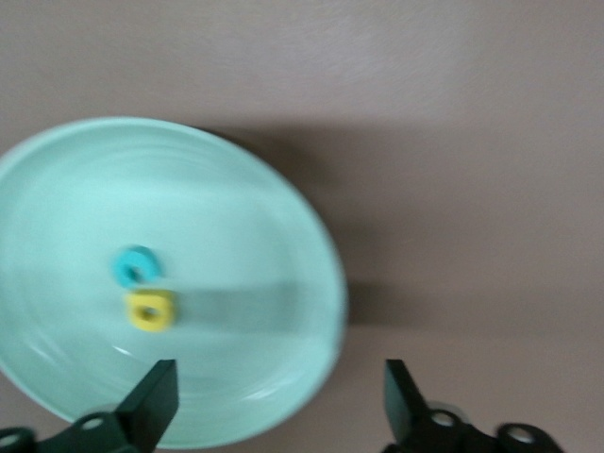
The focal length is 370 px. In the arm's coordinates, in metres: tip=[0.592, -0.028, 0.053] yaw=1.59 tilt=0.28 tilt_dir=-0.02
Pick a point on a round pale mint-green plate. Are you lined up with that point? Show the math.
Round pale mint-green plate: at (92, 189)
Going straight down, the gripper lands at: (287, 307)
Error right in the picture ≈ -0.099 m
Error up in the picture ≈ 0.071 m
Picture right, in the arm's axes = (cos(yaw), sin(yaw)) = (cos(1.59), sin(1.59)) = (-0.019, 1.000)
Picture up, in the arm's axes = (-sin(yaw), cos(yaw)) = (-1.000, -0.019)
Move = error right * picture right + error up * picture up = -0.099 * (-0.019, 1.000) + 0.071 * (-1.000, -0.019) = (-0.069, -0.100) m
New position = tip + move = (0.592, -0.028) + (-0.069, -0.100) = (0.523, -0.128) m
Length of the move = sqrt((-0.069)^2 + (-0.100)^2) = 0.121 m
Lined up (within 0.02 m)? 0.121 >= 0.02, so no
